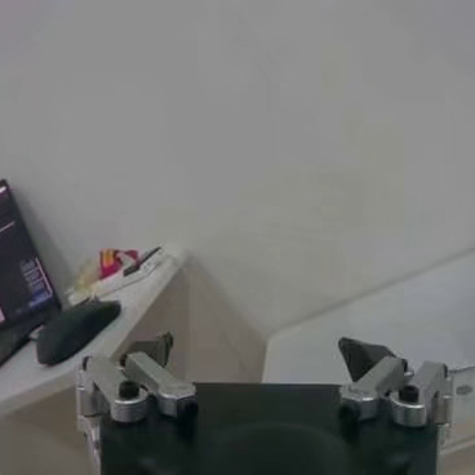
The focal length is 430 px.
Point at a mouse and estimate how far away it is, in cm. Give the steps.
Pixel: (67, 332)
Endpoints: (37, 355), (110, 301)
Apparent span = √((110 - 37)² + (355 - 301)²) = 91 px
Real span ≈ 9.7 cm
Depth = focal length × real span / apparent span = 430 × 9.7 / 91 = 45.8 cm
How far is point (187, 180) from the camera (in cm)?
69.2
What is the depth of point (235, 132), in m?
0.656
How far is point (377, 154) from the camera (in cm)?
62.8
